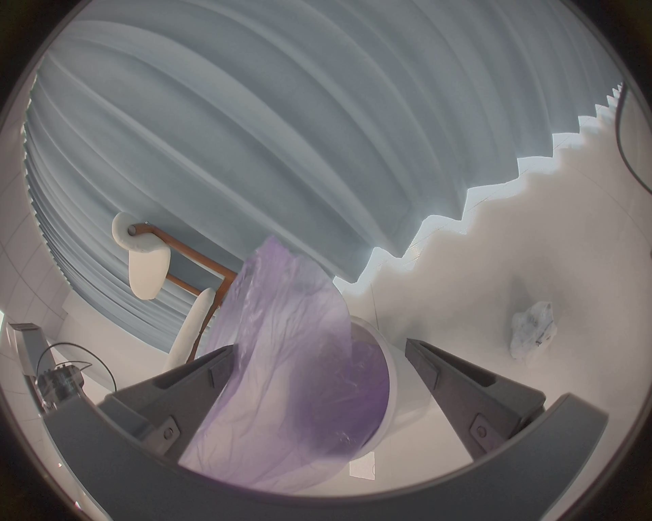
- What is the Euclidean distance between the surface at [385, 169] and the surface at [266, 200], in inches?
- around 13 in
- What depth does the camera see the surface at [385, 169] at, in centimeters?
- around 41 cm
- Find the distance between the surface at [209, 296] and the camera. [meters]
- around 0.47 m
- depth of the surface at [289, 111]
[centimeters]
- around 29 cm
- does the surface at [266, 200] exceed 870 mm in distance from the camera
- no
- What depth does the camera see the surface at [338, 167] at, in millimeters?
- around 362 mm
